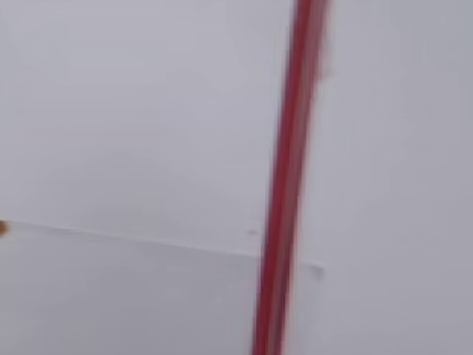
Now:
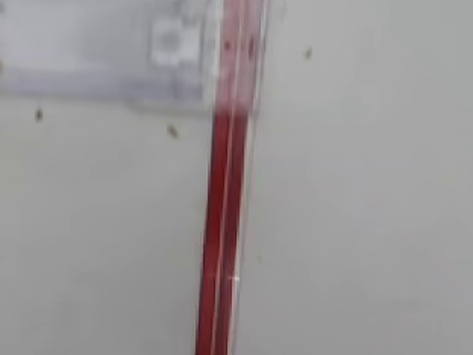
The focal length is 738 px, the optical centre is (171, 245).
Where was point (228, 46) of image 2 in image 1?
out of view
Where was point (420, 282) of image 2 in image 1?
out of view
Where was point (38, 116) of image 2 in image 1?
out of view
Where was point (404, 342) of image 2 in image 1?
out of view
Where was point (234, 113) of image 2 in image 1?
out of view
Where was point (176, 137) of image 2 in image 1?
out of view
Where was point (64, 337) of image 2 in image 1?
out of view
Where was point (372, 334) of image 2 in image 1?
out of view
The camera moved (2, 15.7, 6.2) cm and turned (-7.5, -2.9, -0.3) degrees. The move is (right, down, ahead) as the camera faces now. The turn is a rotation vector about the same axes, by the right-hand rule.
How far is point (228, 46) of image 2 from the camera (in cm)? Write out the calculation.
Same point in image 1: out of view, so can't triangulate
Depth by eye ~ 21.0 cm
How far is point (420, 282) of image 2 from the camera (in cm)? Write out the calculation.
Same point in image 1: out of view, so can't triangulate
Depth by eye ~ 22.9 cm
